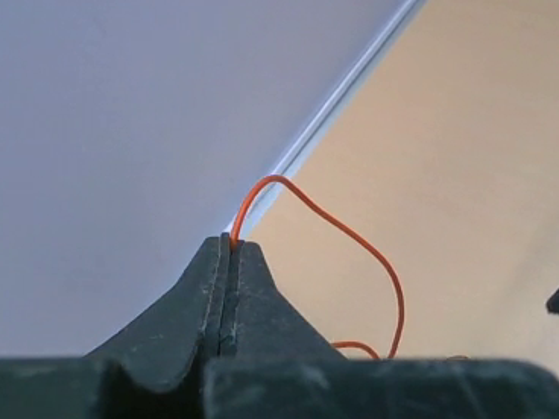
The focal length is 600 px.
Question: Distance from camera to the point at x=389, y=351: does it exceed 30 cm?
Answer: yes

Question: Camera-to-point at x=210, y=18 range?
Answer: roughly 63 cm

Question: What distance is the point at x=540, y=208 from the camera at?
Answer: roughly 64 cm

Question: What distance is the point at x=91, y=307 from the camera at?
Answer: roughly 68 cm

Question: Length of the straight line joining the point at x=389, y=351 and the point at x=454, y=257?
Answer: roughly 12 cm

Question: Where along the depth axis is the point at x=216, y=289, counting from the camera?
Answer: roughly 11 cm

